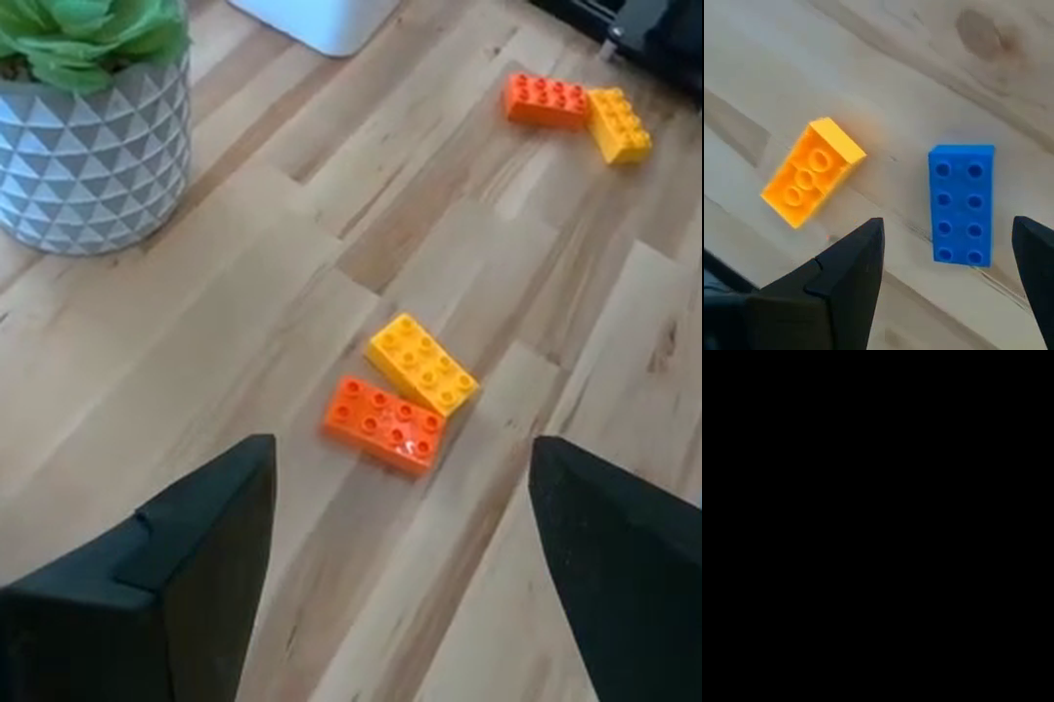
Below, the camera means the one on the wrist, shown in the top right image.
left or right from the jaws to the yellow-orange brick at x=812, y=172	Left
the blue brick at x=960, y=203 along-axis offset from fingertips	5 cm
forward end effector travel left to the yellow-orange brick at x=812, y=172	7 cm
